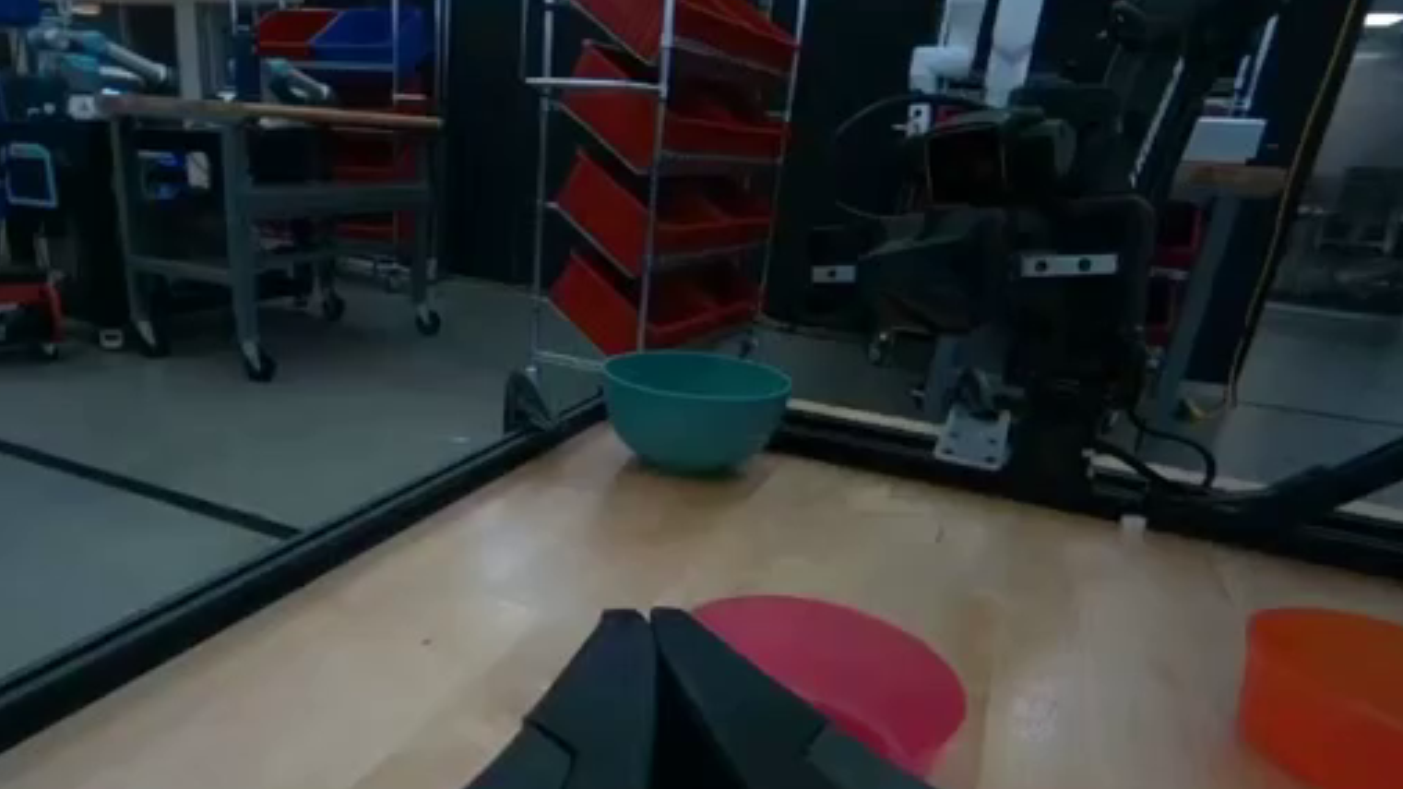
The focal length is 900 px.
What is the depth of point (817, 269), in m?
0.551
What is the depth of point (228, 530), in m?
2.233
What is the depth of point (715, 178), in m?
3.385
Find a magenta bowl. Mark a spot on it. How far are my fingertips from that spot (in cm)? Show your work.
Where the fingertips would meet: at (659, 653), depth ~ 11.0 cm
Magenta bowl: at (834, 676), depth ~ 40.6 cm
Ahead = object depth - fingertip depth = 40.6 - 11.0 = 29.6 cm
Right of the fingertips ~ 10.7 cm
Down from the fingertips ~ 6.3 cm
Total distance = sqrt(ahead**2 + right**2 + down**2) = sqrt(29.6**2 + 10.7**2 + 6.3**2) = 32.1 cm
